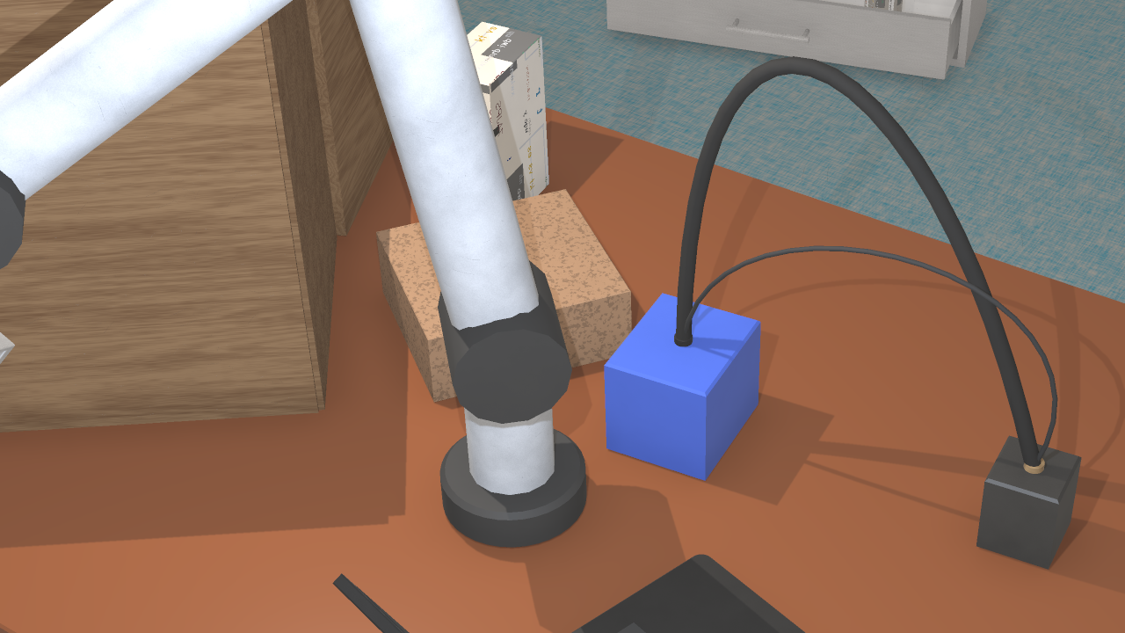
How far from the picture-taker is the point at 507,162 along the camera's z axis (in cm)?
170.3

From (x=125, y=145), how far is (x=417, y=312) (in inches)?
10.91

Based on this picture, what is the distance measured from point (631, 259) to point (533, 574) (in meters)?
0.389

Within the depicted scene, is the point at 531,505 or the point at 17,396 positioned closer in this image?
the point at 531,505

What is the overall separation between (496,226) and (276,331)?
293mm

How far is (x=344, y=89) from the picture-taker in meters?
1.687

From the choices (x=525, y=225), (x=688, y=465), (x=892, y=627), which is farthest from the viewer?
(x=525, y=225)

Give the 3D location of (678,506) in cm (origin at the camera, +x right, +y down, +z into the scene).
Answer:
(8.6, 14.2, 144.6)

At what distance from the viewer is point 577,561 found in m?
1.405

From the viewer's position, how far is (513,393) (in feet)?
4.385

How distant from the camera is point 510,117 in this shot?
5.526 feet

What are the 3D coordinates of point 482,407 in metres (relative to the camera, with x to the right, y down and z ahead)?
(-0.056, 0.063, 1.340)

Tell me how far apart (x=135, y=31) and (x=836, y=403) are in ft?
2.156

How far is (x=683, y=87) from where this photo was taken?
3.279 metres

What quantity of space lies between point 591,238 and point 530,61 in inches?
7.24

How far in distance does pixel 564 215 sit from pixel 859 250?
38.4 centimetres

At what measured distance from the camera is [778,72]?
1.297 m

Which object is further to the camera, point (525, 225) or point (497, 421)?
point (525, 225)

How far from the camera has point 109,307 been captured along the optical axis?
147.2 centimetres

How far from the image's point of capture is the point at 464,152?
4.033 ft

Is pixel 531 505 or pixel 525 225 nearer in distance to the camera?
pixel 531 505

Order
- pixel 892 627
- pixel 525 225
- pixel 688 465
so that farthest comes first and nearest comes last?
pixel 525 225 → pixel 688 465 → pixel 892 627

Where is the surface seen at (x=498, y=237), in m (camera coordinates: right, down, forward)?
(-0.042, -0.052, 1.278)
